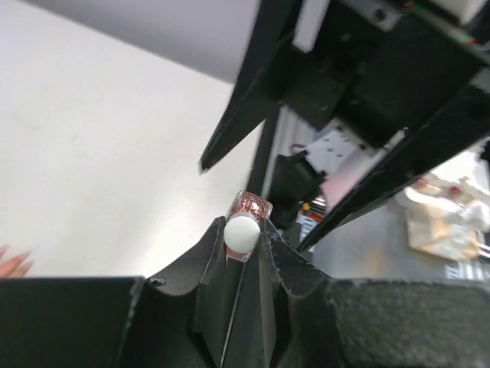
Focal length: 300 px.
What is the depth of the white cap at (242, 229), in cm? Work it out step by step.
Physical size ≈ 1.5 cm
Opposite edges: (232, 250), (249, 217)
Apparent size = √((249 − 232)² + (250 − 217)²) = 37 px
Depth = focal length × physical size ÷ apparent size = 300 × 1.5 ÷ 37 = 12.2 cm
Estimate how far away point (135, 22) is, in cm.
70.1
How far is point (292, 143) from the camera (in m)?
0.718
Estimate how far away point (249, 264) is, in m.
0.560
